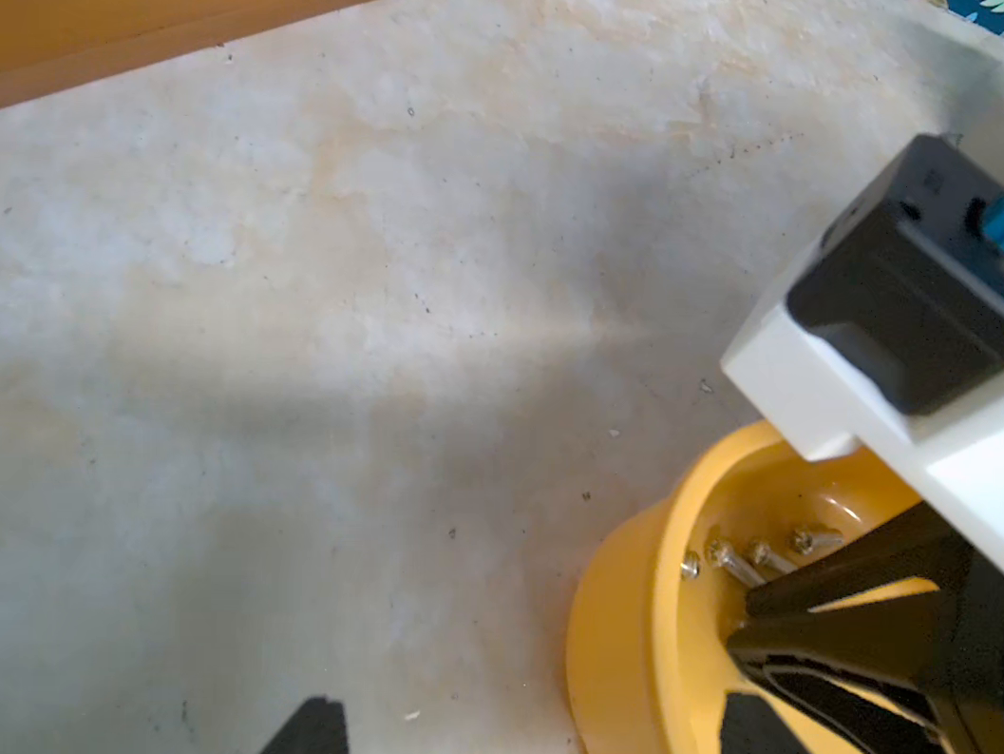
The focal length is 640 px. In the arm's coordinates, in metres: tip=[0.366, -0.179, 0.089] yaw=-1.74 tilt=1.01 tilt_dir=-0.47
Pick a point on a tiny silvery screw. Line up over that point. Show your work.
Tiny silvery screw: at (724, 557)
Going straight down, the gripper lands at: (428, 717)
Gap right in the image ≈ 0.086 m
Gap up in the image ≈ 0.040 m
Image right, in the arm's axes = (cos(yaw), sin(yaw)) = (cos(-1.74), sin(-1.74)) = (-0.168, -0.986)
Image up, in the arm's axes = (-sin(yaw), cos(yaw)) = (0.986, -0.168)
Move = gap right * image right + gap up * image up = 0.086 * (-0.168, -0.986) + 0.040 * (0.986, -0.168) = (0.025, -0.092) m
Goal = tip + move = (0.366, -0.179) + (0.025, -0.092) = (0.391, -0.271) m
Distance to move = sqrt(0.025^2 + (-0.092)^2) = 0.095 m
Lined up to begin with (within 0.02 m)? 0.095 >= 0.02, so no
